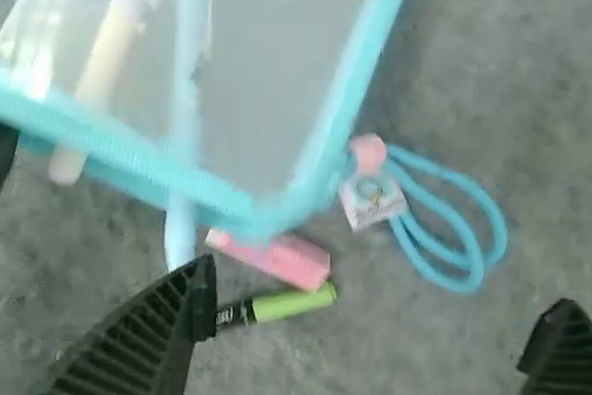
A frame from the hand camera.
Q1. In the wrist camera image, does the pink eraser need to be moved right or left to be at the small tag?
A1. right

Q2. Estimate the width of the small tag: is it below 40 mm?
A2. yes

